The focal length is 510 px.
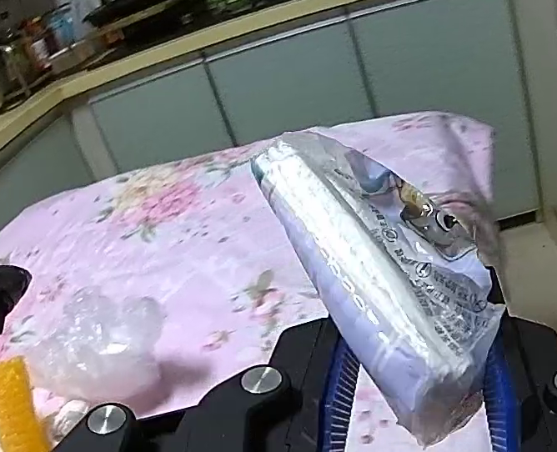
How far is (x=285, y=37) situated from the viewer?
113.8 centimetres

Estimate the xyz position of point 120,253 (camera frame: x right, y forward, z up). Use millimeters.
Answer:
(-170, 531, -32)

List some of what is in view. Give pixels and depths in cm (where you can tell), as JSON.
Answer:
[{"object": "small white scrap", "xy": [69, 414]}, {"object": "yellow mesh sleeve", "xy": [11, 410]}, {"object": "crumpled clear plastic bag", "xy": [107, 344]}, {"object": "silvery-white plastic packet", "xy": [378, 273], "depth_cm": 9.3}, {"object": "pink floral cloth", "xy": [190, 248], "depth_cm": 49.0}, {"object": "kitchen counter", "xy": [273, 19], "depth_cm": 112.9}]

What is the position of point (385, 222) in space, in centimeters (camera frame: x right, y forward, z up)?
(2.2, 10.3, 0.1)

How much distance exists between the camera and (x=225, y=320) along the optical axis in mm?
382

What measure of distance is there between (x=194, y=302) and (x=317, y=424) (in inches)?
13.87

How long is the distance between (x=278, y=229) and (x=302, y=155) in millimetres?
343

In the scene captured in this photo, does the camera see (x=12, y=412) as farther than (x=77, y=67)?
No

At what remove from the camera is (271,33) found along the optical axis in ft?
3.759

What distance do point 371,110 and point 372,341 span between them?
1.179 metres

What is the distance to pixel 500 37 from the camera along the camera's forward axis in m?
1.063

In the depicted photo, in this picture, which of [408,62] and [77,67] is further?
[77,67]

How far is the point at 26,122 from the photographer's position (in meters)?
1.139

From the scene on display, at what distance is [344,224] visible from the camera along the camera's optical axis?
0.325 feet

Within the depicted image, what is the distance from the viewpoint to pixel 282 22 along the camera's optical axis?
44.61 inches

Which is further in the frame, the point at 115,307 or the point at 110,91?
the point at 110,91

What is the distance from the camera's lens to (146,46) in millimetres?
1273

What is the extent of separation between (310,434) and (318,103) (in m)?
1.191
